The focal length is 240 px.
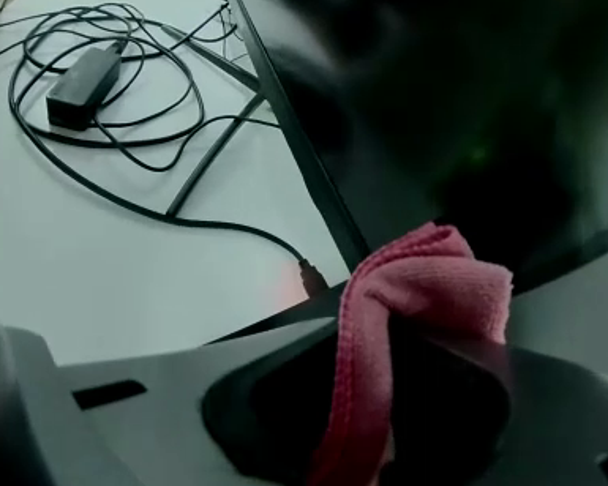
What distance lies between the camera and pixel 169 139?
0.213m

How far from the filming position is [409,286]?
96 millimetres

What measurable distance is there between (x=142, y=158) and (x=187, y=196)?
5.5 centimetres

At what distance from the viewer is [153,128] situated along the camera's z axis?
0.209 metres

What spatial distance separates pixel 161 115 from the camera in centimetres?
21.8

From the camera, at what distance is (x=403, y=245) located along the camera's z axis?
10.1 cm

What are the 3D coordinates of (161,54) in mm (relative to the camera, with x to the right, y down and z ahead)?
(-200, -231, 243)

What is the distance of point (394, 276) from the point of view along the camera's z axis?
0.324 ft

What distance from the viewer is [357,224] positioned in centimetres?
12.0

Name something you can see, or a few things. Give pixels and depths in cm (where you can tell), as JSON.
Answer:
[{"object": "power adapter", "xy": [82, 87]}, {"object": "cloth", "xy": [409, 292], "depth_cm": 9.6}]

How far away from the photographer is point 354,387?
10.1cm

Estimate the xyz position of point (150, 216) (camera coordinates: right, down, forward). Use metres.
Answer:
(-0.124, -0.018, 0.185)
